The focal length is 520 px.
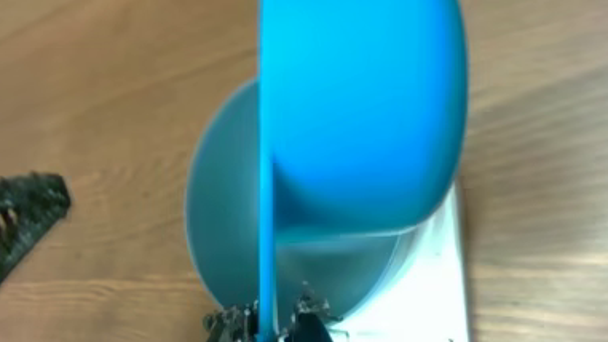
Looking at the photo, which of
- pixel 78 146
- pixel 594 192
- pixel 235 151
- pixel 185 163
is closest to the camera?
pixel 594 192

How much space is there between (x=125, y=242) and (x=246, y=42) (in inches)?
9.63

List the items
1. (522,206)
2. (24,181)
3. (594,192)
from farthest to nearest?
1. (522,206)
2. (594,192)
3. (24,181)

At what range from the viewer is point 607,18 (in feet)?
1.091

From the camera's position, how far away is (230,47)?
0.511 meters

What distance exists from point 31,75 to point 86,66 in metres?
0.135

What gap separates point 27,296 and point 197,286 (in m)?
0.279

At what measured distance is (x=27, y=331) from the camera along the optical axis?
609 mm

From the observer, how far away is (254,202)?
1.254 ft

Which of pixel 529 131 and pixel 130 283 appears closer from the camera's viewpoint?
pixel 529 131

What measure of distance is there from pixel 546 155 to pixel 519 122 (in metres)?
0.029

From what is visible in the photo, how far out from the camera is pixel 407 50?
0.104 metres

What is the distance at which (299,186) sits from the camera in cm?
10.7

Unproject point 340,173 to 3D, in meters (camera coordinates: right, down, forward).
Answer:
(0.007, 0.000, 0.107)

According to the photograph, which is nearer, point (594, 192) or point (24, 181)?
point (24, 181)

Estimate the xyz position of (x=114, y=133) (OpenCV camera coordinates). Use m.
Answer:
(-0.219, -0.044, 0.588)

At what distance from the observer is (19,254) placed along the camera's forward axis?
0.583 ft

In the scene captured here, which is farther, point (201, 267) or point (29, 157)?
point (29, 157)

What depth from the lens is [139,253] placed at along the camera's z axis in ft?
1.735

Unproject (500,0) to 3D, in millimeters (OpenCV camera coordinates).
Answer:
(142, -123, 372)

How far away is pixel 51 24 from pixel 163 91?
0.288 metres

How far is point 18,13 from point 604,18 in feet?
2.368

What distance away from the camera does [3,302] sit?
2.127 ft
